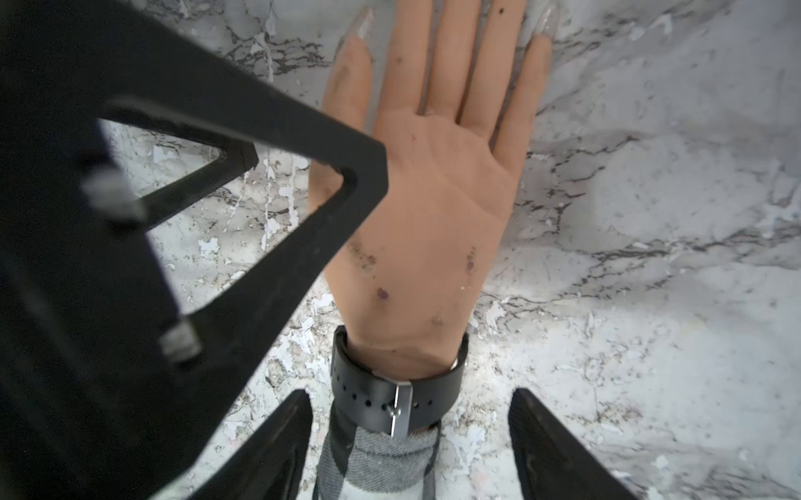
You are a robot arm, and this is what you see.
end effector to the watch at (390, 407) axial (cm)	1.0
